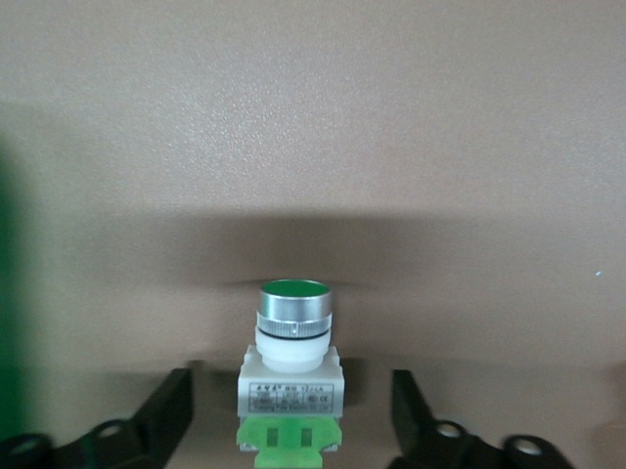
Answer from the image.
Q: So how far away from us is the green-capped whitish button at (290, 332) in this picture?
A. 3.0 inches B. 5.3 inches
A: B
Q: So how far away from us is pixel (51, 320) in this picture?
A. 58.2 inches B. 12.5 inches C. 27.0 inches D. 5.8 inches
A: D
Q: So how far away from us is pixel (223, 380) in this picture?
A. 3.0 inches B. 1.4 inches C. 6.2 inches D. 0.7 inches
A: C
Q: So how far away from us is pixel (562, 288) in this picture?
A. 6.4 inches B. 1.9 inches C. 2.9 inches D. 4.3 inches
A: A
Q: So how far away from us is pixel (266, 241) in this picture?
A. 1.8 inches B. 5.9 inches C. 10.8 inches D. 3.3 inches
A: B
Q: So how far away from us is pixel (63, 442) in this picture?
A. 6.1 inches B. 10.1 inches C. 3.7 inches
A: A
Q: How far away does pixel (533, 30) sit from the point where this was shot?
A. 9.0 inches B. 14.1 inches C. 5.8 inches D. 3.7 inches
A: C
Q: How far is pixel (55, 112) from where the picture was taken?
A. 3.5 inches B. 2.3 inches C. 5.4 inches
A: C
